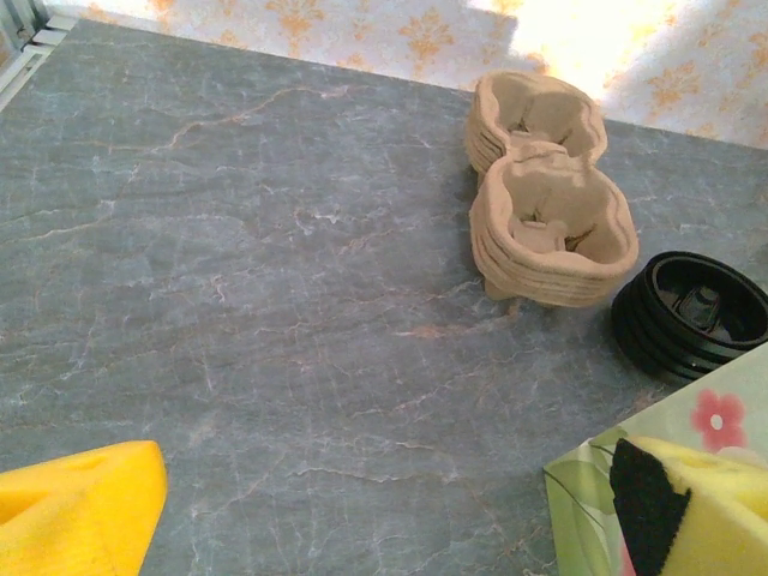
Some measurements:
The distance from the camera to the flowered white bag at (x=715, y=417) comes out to 6.9 inches.
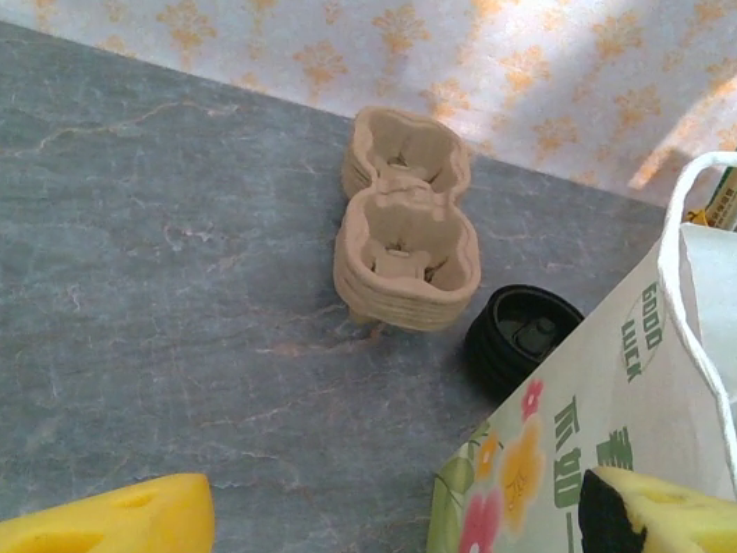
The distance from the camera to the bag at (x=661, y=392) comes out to 6.7 inches.
